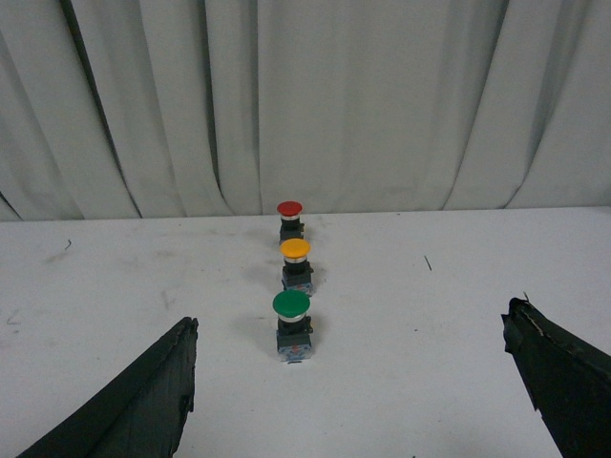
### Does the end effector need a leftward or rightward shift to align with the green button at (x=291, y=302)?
left

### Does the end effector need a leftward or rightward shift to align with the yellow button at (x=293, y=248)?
left

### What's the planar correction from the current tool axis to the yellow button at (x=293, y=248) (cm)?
left by 2.4 / down by 17.9

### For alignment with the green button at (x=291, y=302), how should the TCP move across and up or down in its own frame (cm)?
left by 2.4 / down by 19.7

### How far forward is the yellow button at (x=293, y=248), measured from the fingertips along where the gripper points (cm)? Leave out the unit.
31.8

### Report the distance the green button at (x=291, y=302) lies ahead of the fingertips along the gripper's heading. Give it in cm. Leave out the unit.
23.8

